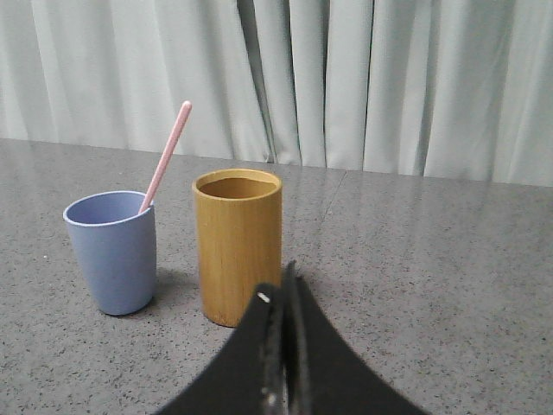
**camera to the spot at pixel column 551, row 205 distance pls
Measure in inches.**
About 25.7 in.

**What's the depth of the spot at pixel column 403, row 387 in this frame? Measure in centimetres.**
About 33.4 cm.

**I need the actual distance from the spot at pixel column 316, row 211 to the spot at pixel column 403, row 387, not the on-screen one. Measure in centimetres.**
Around 33.2 cm, point to point.

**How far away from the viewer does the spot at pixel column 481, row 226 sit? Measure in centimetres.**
I'd say 58.8 cm.

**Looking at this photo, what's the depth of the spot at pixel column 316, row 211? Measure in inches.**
25.1 in or so.

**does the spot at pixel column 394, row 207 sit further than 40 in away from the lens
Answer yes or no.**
no

